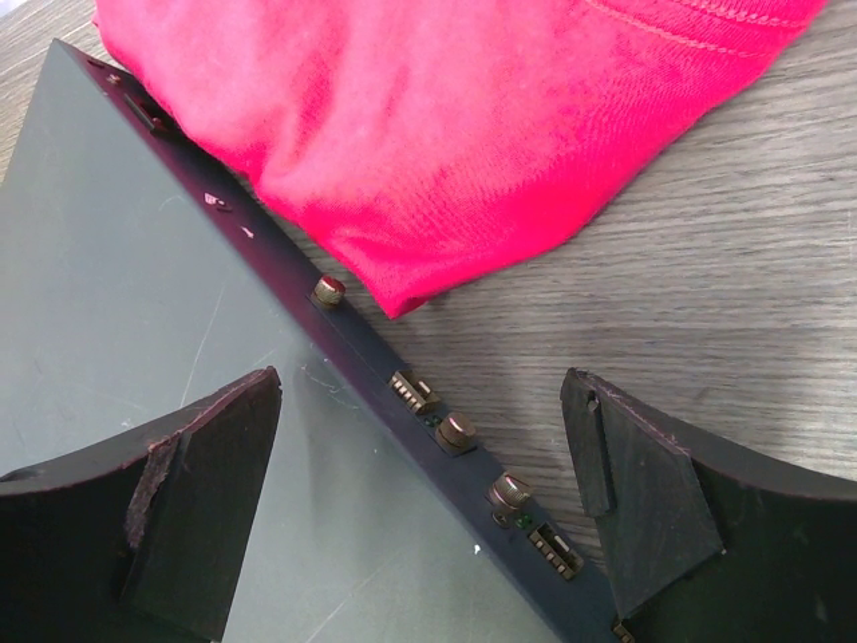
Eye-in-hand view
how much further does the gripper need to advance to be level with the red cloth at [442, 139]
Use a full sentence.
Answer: The approach-axis offset between the TCP and the red cloth at [442, 139] is 0.071 m.
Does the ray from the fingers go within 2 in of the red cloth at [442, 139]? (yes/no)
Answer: Yes
